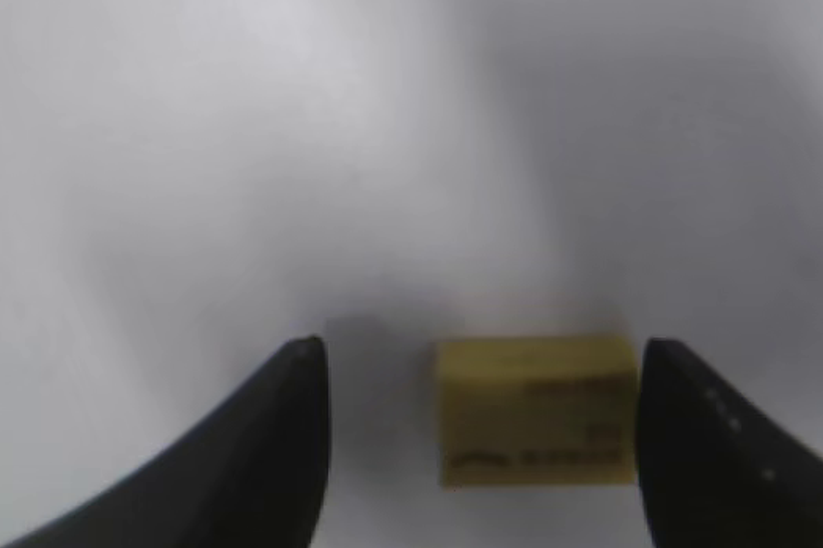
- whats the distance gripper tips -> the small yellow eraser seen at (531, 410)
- 0.9 centimetres
